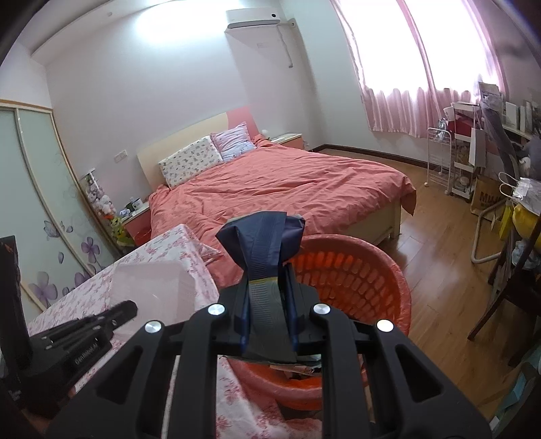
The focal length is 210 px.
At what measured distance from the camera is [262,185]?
1.375 metres

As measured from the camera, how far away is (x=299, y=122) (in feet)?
9.387

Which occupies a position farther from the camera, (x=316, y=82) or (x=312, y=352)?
(x=316, y=82)

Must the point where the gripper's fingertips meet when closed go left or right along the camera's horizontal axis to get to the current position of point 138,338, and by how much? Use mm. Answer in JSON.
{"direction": "left", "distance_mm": 48}

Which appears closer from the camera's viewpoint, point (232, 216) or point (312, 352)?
point (312, 352)

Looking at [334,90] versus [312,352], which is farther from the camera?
[334,90]

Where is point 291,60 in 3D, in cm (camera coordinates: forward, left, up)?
(240.7, -32.6, 238.9)

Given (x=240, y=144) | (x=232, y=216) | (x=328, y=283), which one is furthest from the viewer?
(x=240, y=144)

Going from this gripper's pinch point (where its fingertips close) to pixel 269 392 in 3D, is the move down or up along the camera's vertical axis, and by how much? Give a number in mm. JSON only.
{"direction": "down", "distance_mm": 157}

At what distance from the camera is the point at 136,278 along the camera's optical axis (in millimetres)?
418

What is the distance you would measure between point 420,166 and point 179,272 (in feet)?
8.222

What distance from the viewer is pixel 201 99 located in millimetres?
2150

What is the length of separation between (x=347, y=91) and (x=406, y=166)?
4.060 feet

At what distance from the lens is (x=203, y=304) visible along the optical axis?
1.000 ft

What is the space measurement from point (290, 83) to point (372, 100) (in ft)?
4.081

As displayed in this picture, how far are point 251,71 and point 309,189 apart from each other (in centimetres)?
224.4

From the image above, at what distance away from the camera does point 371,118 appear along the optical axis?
82.44 inches

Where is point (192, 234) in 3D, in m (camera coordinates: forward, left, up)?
(0.632, 0.247, -0.044)

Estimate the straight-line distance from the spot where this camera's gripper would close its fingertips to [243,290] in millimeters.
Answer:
39

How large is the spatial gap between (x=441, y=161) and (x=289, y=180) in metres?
1.697

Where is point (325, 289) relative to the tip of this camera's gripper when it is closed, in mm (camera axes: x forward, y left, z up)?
(294, -120, -114)

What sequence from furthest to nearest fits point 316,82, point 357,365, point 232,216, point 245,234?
point 316,82 > point 232,216 > point 245,234 > point 357,365

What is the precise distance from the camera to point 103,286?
0.429m

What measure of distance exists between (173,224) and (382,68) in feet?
8.300

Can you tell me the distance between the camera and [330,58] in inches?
81.92

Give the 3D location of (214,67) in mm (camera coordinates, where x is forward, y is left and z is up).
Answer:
(2045, 700, 1948)

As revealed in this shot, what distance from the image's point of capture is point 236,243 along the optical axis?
117 millimetres
